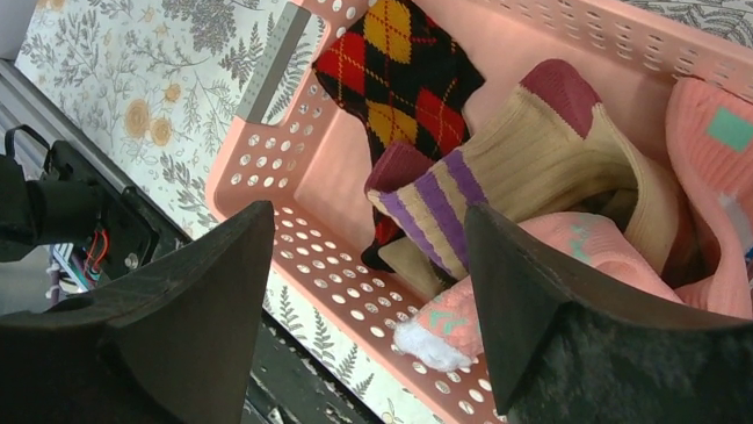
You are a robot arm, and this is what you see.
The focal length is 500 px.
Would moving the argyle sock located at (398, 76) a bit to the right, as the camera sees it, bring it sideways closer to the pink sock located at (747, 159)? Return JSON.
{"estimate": "yes"}

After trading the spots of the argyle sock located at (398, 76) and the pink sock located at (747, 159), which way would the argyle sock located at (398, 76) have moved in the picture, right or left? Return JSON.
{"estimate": "right"}

